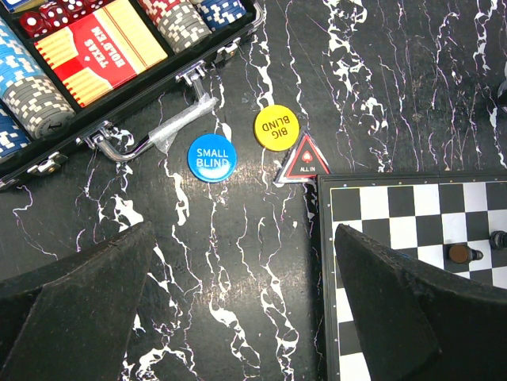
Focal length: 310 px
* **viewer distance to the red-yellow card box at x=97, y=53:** 27.3 centimetres
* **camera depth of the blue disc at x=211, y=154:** 31.9 centimetres
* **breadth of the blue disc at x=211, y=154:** 4.9 centimetres
